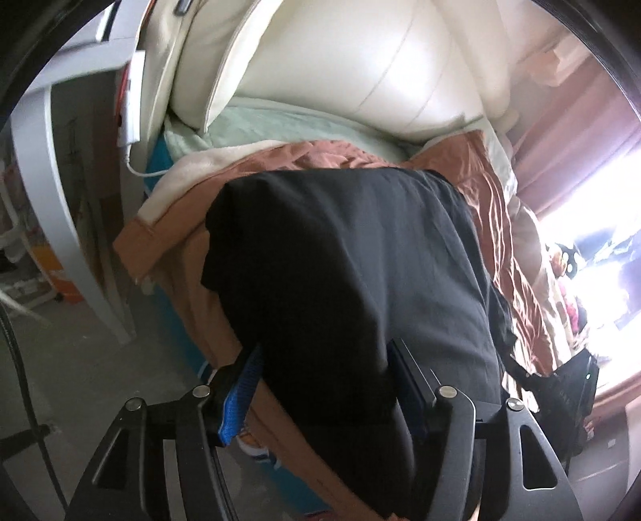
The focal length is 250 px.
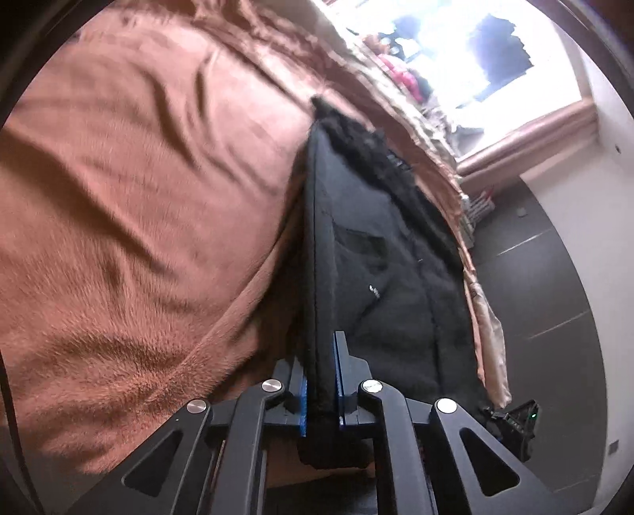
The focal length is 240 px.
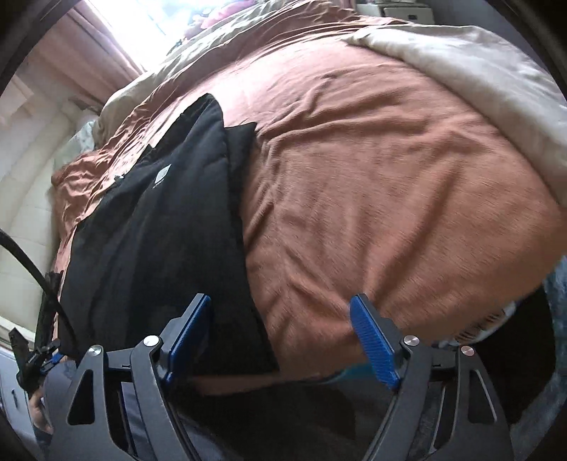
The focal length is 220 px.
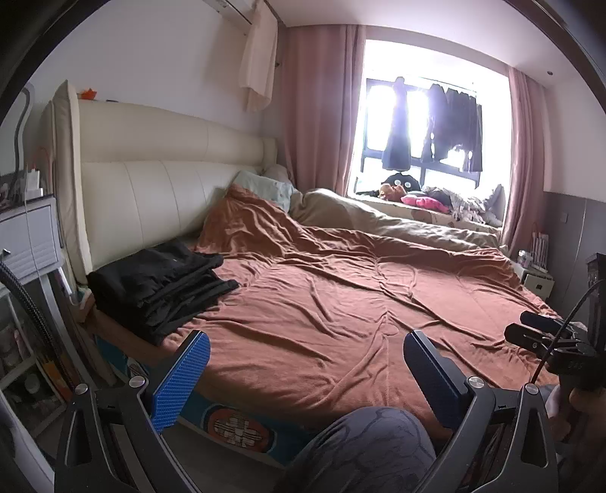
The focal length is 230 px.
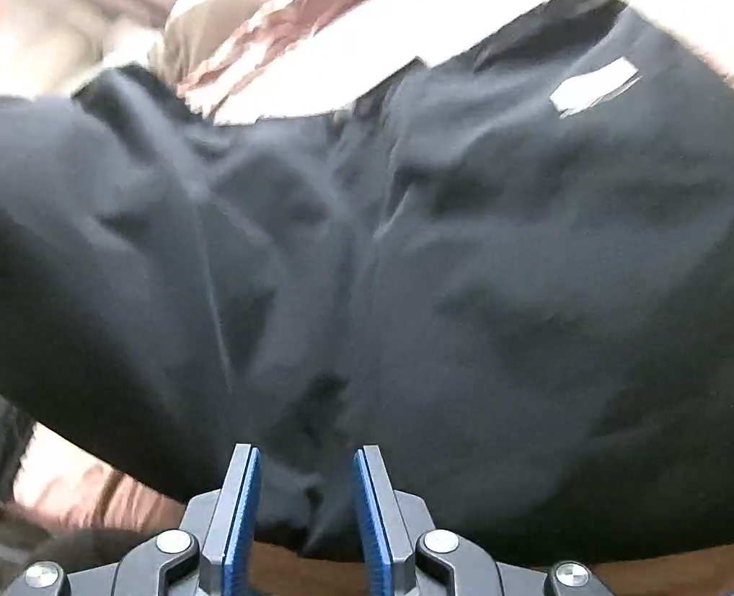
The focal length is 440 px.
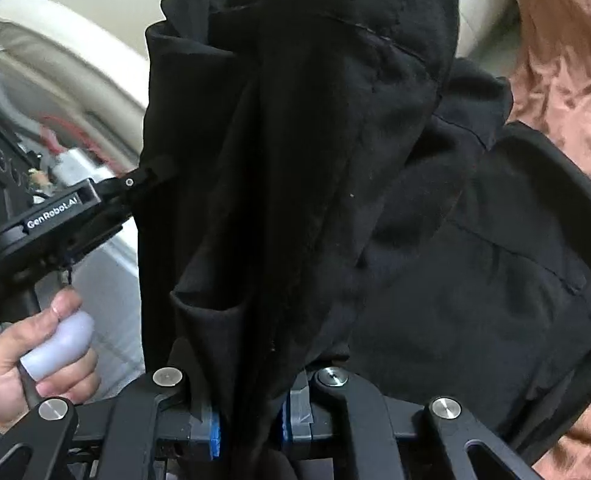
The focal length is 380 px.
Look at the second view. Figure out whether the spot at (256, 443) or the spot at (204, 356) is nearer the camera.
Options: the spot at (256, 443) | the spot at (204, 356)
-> the spot at (256, 443)
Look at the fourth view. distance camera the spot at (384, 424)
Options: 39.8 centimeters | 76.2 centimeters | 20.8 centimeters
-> 20.8 centimeters
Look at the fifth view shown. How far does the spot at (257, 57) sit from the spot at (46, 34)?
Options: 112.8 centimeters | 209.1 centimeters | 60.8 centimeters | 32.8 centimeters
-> 112.8 centimeters
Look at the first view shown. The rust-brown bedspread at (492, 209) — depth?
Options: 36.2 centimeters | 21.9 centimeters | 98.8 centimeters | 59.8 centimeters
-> 59.8 centimeters
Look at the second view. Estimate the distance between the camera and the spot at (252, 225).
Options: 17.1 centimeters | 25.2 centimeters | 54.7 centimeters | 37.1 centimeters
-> 17.1 centimeters
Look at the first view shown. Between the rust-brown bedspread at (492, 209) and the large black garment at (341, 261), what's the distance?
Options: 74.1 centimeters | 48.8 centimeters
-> 74.1 centimeters
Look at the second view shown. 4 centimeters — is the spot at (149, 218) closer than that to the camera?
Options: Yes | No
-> No
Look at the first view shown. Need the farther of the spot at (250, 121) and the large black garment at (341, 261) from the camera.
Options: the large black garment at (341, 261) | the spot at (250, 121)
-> the spot at (250, 121)
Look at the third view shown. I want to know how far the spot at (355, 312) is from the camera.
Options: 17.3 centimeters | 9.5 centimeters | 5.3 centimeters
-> 9.5 centimeters
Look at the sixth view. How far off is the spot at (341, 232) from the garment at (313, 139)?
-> 1.9 centimeters
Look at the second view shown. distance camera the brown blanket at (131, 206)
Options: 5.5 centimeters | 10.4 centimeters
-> 10.4 centimeters
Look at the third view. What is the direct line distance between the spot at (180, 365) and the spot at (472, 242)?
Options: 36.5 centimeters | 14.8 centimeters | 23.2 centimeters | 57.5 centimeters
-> 14.8 centimeters
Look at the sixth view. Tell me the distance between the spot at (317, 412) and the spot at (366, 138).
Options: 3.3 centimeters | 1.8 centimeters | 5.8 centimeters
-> 5.8 centimeters
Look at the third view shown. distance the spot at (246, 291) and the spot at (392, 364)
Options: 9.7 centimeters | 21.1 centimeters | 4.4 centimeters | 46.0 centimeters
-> 9.7 centimeters
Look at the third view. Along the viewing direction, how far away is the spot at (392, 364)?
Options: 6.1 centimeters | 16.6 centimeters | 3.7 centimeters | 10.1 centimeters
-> 6.1 centimeters
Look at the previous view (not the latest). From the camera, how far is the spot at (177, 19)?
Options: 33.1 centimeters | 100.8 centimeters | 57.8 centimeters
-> 100.8 centimeters
